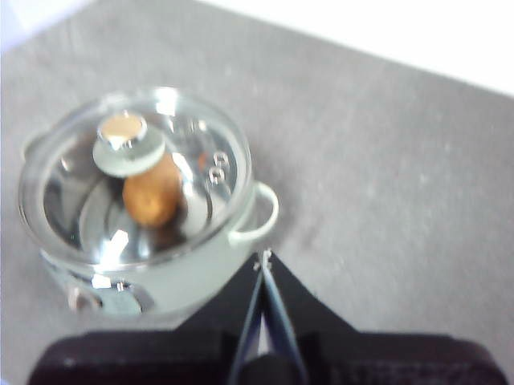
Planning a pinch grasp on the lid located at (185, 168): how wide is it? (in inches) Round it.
I'd say 9 in.
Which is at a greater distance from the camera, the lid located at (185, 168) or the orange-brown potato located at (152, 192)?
The more distant is the lid.
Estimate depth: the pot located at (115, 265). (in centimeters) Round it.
The pot located at (115, 265) sits about 32 cm away.
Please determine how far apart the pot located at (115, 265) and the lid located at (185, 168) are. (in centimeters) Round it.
Roughly 19 cm in a straight line.
